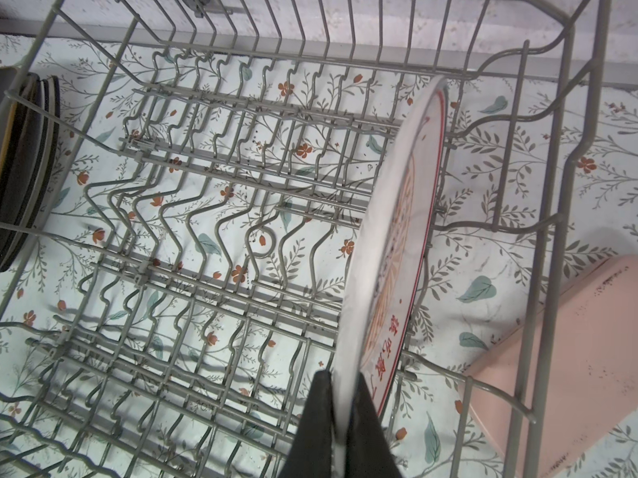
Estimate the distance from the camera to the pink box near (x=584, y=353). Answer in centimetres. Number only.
16.9
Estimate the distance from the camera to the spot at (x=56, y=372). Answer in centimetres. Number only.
29.1
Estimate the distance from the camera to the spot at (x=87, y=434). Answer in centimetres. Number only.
27.0
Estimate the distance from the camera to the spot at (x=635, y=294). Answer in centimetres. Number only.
16.9
